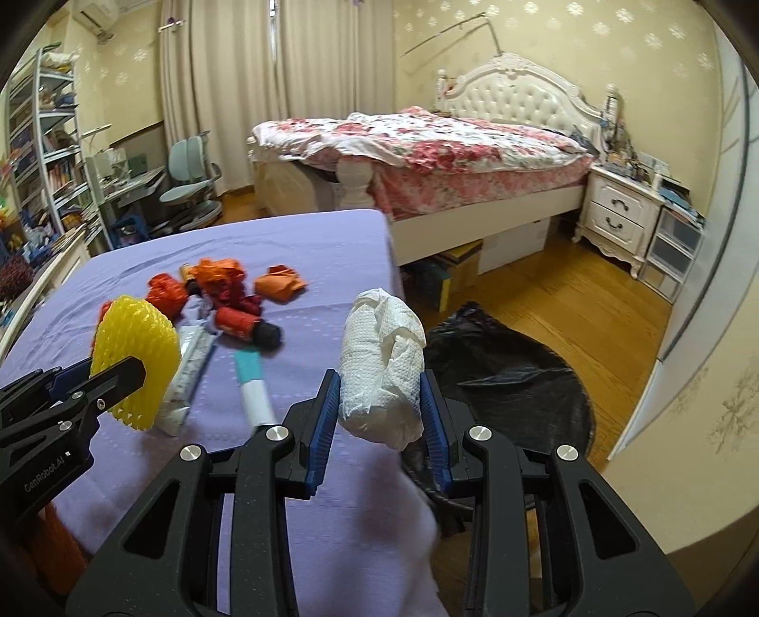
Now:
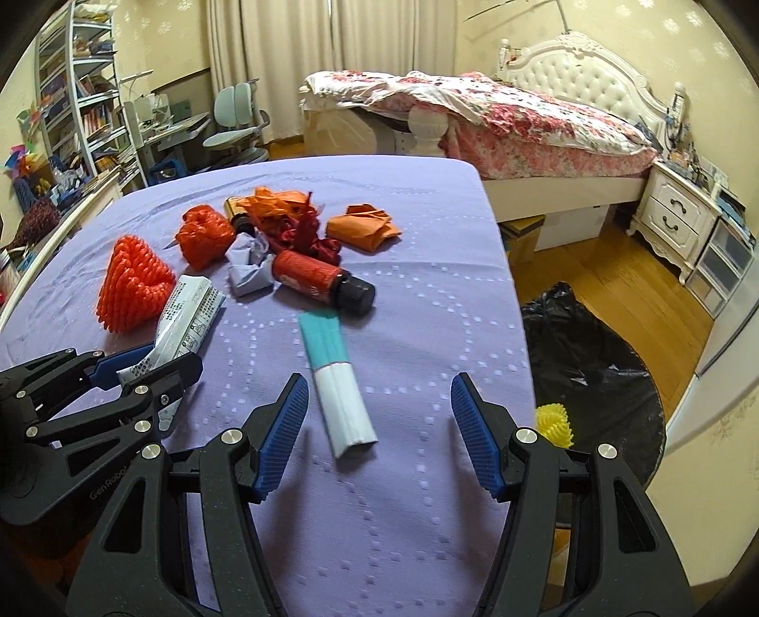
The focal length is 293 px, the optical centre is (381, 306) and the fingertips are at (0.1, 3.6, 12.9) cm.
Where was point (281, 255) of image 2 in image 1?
[220, 310]
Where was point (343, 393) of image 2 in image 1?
[256, 399]
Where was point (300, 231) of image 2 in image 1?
[232, 291]
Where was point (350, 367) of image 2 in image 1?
[263, 382]
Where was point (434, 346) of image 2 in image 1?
[321, 365]
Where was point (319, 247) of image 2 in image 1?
[245, 302]
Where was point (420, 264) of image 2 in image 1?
[319, 307]
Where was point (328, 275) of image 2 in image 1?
[249, 322]
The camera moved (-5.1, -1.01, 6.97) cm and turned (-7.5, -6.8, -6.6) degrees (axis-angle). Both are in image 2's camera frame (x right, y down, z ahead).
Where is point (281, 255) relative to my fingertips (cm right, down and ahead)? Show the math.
In image 1: (220, 310)
Lens distortion: too large to triangulate
Depth ≈ 18.2 cm
Right of the camera ≈ -6.5 cm
Down from the camera ≈ -3.3 cm
From the fingertips = (right, down, depth) − fingertips = (-6.5, -3.3, 18.2) − (0.1, 3.6, 12.9) = (-6.6, -6.9, 5.3) cm
Between the fingers? no
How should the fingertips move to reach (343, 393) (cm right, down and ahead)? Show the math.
In image 1: (256, 399)
Lens distortion: too large to triangulate
Depth ≈ 12.6 cm
Right of the camera ≈ -1.7 cm
Down from the camera ≈ 3.9 cm
From the fingertips = (right, down, depth) − fingertips = (-1.7, 3.9, 12.6) − (0.1, 3.6, 12.9) = (-1.8, 0.3, -0.3) cm
Between the fingers? yes
